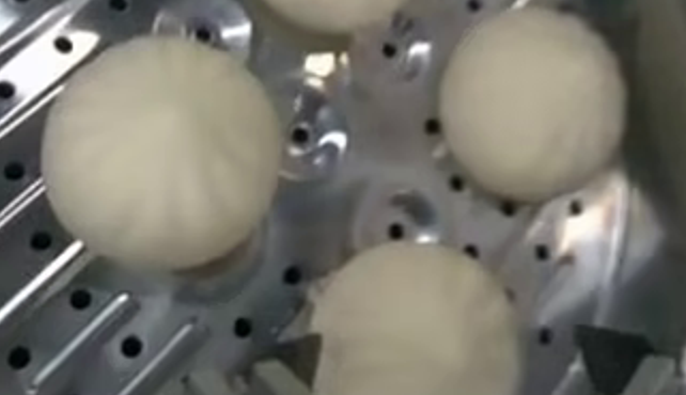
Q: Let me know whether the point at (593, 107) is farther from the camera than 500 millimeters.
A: no
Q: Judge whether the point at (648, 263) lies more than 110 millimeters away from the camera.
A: yes
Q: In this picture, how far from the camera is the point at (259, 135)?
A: 230 millimeters
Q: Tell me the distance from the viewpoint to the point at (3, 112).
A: 251 millimeters
